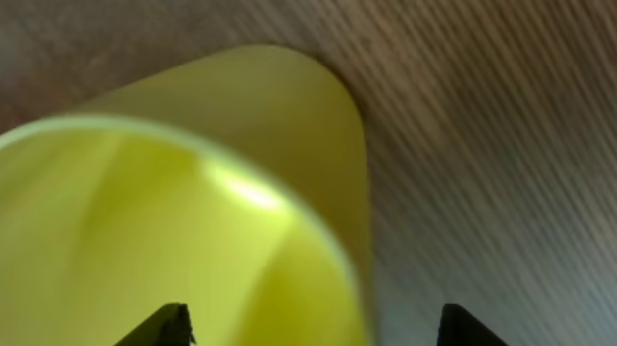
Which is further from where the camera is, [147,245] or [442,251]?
[442,251]

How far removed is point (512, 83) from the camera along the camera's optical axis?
0.457 feet

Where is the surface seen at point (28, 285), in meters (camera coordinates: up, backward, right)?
(-0.024, -0.111, -0.060)

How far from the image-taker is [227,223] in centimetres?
16.1

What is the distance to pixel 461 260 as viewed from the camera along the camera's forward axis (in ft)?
0.56

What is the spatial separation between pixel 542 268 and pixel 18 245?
0.15 metres

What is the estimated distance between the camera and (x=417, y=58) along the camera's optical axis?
14.2 cm

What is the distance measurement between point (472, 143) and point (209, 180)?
3.33 inches

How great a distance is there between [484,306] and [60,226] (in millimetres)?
135

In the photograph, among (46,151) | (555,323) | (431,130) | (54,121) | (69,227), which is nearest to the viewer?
(54,121)

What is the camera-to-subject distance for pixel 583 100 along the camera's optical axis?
13.7cm

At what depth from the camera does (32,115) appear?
0.587ft

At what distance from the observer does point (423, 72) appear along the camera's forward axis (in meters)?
0.14

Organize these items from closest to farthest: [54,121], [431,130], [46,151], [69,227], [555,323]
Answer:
[54,121], [46,151], [69,227], [431,130], [555,323]

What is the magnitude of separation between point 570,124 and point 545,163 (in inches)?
0.53

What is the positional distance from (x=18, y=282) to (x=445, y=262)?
0.12m

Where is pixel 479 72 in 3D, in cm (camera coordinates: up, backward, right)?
(2.8, -14.0, 4.8)

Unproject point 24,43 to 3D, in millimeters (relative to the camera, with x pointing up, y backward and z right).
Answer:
(43, -166, -94)

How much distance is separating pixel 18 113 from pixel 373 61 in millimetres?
127

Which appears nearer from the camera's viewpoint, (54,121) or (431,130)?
(54,121)

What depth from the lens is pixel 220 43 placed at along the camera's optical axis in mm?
152

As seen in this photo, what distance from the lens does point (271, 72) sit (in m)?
0.12

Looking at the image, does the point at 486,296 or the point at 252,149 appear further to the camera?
the point at 486,296
